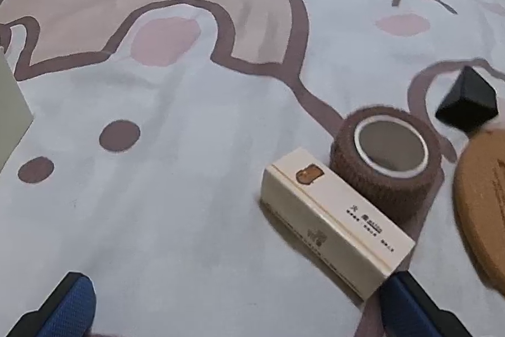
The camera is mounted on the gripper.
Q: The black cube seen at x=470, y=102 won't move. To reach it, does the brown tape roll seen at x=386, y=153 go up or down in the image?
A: Up
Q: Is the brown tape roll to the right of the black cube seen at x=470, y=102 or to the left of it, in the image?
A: Left
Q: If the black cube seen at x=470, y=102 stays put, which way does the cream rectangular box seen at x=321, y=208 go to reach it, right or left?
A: Right
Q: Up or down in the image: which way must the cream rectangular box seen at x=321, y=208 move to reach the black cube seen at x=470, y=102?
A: Up
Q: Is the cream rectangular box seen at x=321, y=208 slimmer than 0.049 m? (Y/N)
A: Y
